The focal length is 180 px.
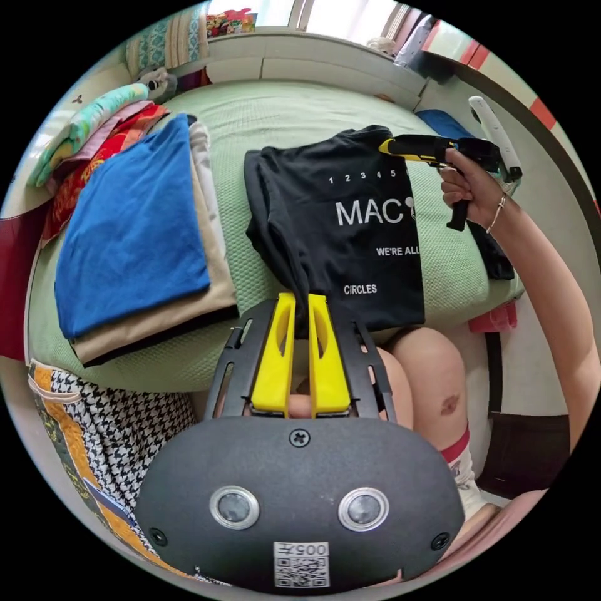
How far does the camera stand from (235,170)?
27.7cm

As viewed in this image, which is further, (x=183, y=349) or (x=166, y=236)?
(x=183, y=349)

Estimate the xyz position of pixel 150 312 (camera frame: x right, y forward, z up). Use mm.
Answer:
(-186, 164, -9)

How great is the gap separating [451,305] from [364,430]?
407 millimetres

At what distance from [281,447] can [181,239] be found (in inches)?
9.15

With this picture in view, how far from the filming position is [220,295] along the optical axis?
0.204 m

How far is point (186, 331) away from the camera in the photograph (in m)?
0.200

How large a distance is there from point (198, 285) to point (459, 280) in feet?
1.656

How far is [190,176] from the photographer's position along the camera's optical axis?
0.173 metres

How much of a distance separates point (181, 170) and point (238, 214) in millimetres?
120

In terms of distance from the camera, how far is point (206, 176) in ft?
0.646

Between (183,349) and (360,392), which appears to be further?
(183,349)

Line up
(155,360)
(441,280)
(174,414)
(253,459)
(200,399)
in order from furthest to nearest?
(200,399) → (174,414) → (441,280) → (155,360) → (253,459)

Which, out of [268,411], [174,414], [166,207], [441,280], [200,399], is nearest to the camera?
[268,411]

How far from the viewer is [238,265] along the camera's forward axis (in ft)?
0.820

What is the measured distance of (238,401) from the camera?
0.199ft

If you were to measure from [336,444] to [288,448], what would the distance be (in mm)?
15

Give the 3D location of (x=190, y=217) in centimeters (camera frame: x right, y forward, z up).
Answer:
(-14.5, 17.9, 11.1)

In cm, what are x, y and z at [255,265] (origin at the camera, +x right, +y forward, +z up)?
(-7.4, 25.5, 5.9)

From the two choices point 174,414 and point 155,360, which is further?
point 174,414

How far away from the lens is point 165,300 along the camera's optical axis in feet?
0.556

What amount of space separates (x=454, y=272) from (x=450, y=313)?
0.095 m

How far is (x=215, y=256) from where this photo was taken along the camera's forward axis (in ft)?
0.679
